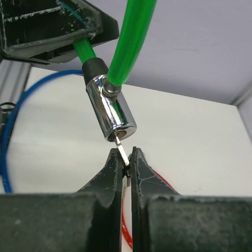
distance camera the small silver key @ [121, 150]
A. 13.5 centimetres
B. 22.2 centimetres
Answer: A
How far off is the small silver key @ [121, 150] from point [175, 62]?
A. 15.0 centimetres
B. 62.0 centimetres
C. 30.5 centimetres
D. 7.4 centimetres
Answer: B
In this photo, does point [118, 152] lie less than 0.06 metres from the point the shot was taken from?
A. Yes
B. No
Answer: B
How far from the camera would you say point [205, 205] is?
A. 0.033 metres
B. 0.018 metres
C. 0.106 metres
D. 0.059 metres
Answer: A
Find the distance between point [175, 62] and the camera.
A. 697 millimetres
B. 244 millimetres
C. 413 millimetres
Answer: A
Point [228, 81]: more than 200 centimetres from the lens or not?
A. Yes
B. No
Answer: B
